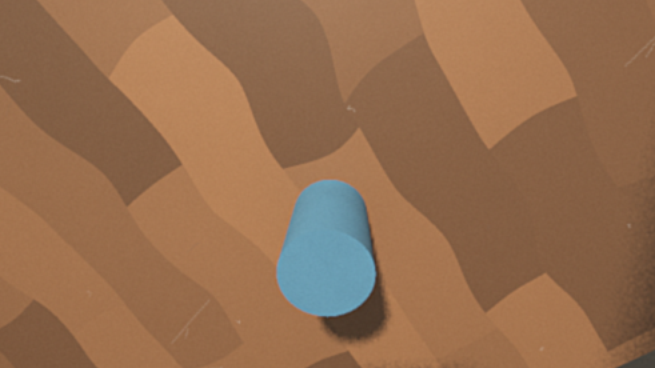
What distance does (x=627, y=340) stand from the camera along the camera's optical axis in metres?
0.23

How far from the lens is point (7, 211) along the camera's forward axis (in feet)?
0.72

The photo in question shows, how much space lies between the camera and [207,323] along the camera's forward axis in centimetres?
23.7

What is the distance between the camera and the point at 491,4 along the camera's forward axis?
0.581 ft

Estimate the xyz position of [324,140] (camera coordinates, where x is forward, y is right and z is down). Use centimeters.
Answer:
(19.9, -0.1, -2.1)

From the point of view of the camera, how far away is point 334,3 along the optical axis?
0.18 m

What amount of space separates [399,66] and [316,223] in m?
0.08

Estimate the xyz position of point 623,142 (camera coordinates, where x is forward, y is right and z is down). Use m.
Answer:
(0.194, 0.142, -0.020)

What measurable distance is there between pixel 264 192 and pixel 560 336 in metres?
0.18

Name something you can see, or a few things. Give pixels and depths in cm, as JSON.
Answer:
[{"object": "cylinder", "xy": [327, 251], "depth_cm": 15.4}]

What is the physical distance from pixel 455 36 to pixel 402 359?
17.9cm

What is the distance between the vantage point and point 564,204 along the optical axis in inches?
8.09

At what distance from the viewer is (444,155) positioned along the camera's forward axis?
7.85 inches

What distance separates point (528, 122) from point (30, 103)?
0.778ft

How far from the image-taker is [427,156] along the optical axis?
20.0 cm
